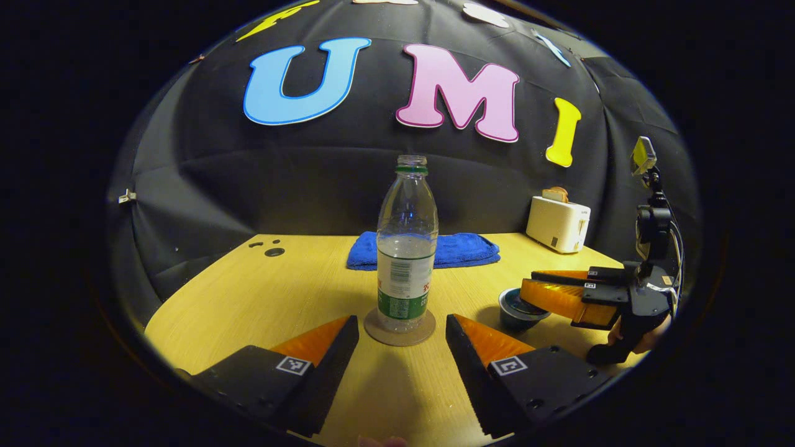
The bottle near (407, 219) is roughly 5.8cm across.
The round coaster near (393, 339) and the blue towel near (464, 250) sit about 29.9cm from each other.
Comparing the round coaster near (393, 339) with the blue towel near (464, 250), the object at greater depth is the blue towel.
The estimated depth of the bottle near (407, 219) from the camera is 17.5cm.
